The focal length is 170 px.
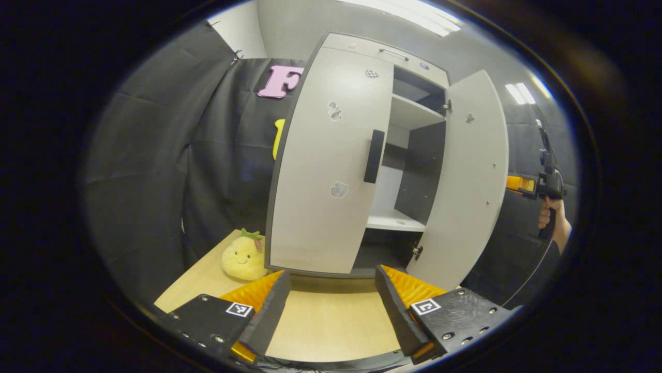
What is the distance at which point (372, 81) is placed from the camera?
0.382 metres

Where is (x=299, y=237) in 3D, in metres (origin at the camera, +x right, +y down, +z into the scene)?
(-0.083, 0.151, 0.428)

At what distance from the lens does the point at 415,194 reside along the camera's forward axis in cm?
61.7

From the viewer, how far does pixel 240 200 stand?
0.865 meters

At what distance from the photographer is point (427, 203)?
1.749ft

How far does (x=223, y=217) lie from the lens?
32.47 inches

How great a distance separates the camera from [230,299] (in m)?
0.075

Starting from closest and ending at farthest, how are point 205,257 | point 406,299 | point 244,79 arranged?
point 406,299
point 205,257
point 244,79

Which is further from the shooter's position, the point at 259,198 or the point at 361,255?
the point at 259,198

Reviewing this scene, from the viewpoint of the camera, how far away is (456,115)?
37.3 cm

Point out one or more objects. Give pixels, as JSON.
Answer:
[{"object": "thin cable", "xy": [525, 282]}, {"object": "dark sleeve", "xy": [553, 253]}, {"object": "black pistol handle", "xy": [548, 228]}]

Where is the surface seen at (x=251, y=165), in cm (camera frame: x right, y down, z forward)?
(-45.1, -14.6, 85.9)

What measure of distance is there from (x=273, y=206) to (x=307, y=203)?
91 millimetres

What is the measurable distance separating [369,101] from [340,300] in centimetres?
71.7

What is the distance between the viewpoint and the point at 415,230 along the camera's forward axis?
494mm

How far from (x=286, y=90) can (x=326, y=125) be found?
30.51 inches

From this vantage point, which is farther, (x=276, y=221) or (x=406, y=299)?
(x=276, y=221)

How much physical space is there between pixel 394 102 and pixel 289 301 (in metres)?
0.828
